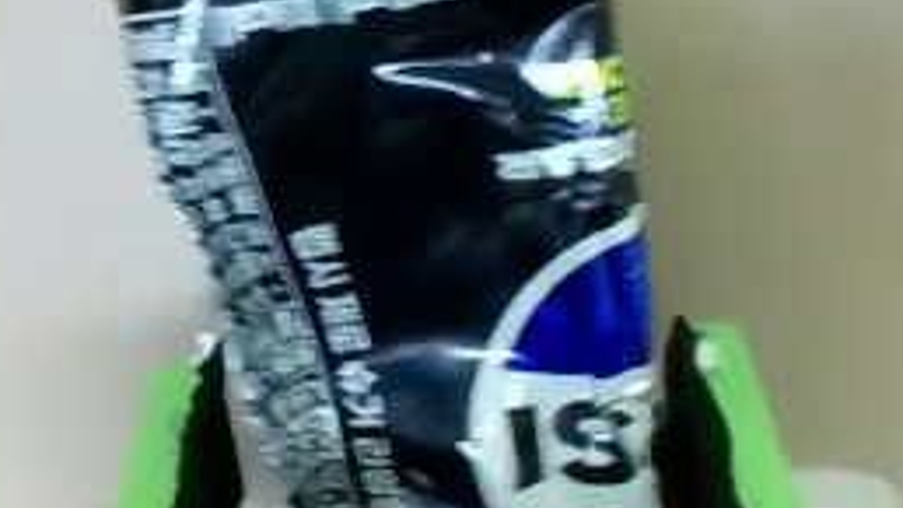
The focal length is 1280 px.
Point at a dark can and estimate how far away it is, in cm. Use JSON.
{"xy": [372, 47], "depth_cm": 11.3}
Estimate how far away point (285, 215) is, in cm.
11.8
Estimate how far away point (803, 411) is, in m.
0.161
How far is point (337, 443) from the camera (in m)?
0.121
